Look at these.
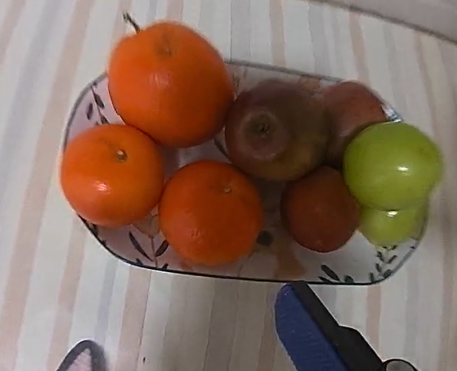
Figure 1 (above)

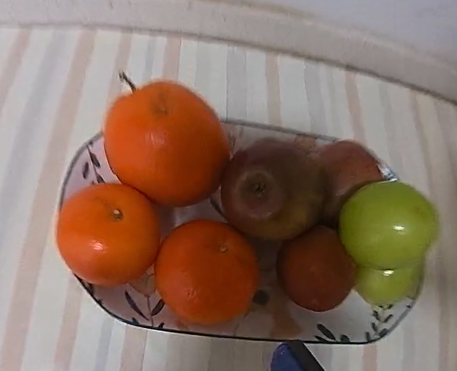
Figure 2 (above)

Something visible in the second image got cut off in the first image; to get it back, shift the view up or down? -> Up
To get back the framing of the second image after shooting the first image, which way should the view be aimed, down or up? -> Up
